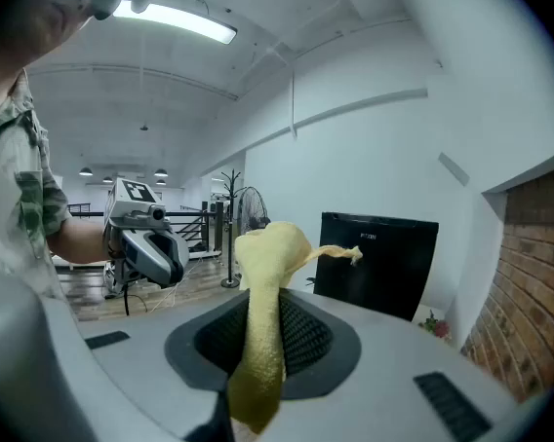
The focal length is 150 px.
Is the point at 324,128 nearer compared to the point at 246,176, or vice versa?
the point at 324,128

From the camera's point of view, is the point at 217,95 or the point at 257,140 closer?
the point at 257,140

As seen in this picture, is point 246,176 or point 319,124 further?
point 246,176

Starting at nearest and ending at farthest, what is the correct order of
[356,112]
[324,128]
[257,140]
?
[356,112], [324,128], [257,140]

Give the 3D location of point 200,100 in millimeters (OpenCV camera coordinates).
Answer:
(-1596, -2593, 2375)

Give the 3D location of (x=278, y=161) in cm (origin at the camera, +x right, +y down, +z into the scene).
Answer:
(2.2, -71.1, 167.1)

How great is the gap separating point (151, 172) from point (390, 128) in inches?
257.03

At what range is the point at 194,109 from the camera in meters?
2.623

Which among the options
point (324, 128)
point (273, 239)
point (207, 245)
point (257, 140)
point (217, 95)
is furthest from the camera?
point (207, 245)

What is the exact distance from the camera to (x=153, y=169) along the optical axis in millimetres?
4226

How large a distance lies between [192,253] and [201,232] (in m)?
0.599

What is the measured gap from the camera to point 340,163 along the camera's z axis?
112.7cm

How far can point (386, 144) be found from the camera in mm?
853

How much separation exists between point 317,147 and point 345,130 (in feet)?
0.980

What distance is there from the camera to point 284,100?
4.954ft

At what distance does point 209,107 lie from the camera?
2.652 m

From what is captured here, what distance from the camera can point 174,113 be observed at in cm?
257.5

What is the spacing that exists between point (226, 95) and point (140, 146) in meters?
3.789

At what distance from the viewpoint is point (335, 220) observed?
0.566 m

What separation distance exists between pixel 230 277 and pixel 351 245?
7.018 ft

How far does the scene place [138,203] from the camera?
16.0cm

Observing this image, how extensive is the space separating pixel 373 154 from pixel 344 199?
0.402 metres

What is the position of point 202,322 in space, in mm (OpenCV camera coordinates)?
(-32, 45, 53)
